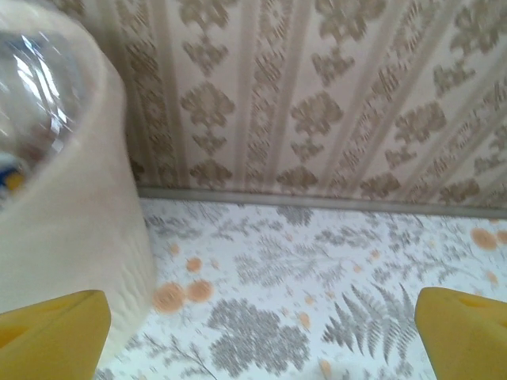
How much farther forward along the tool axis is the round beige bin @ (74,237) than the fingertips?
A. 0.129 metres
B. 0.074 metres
B
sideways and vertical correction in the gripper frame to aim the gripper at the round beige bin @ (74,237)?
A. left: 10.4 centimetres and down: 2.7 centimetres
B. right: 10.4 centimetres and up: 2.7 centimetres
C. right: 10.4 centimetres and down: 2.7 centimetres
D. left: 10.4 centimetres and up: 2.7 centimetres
A
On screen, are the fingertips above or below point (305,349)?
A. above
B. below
A
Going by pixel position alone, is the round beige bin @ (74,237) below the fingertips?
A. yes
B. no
B
